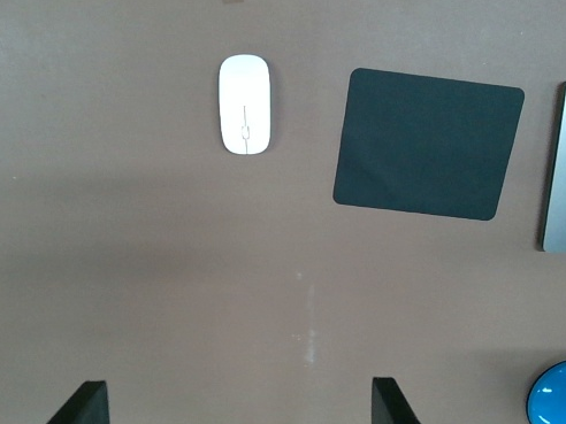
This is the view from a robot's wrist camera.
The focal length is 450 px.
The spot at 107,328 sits 23.5 inches from the camera.
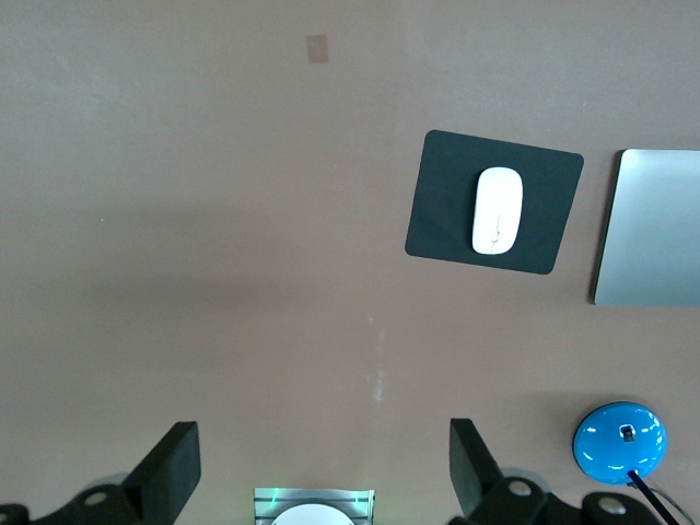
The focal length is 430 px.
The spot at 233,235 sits 21.9 inches from the camera.
